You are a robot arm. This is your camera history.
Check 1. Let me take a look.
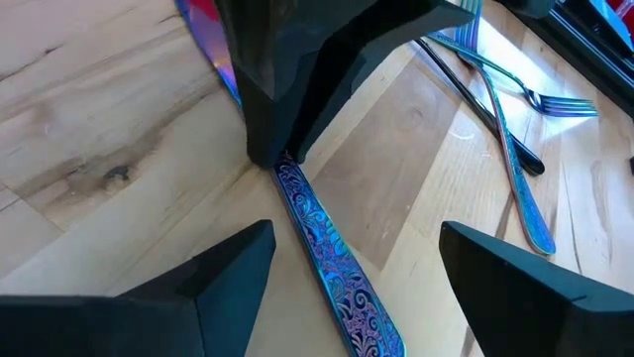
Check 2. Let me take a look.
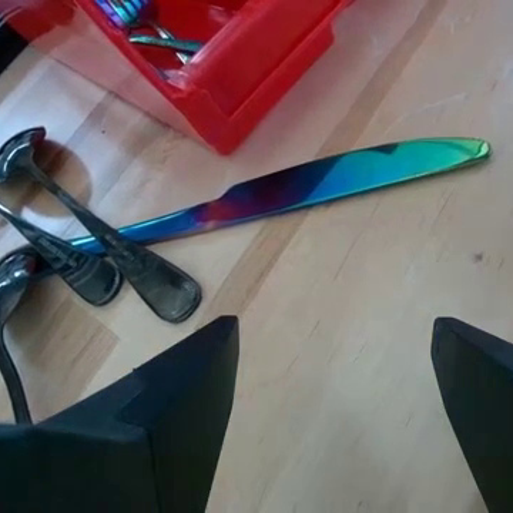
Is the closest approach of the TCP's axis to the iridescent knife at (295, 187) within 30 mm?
Yep
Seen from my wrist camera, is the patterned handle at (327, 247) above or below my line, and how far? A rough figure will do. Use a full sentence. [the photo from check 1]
Looking through the wrist camera, the vertical separation between the gripper's forward line and the patterned handle at (327, 247) is 7 mm down.
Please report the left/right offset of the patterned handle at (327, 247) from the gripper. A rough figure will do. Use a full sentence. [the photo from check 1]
The off-center distance of the patterned handle at (327, 247) from the gripper centerline is 7 mm left.
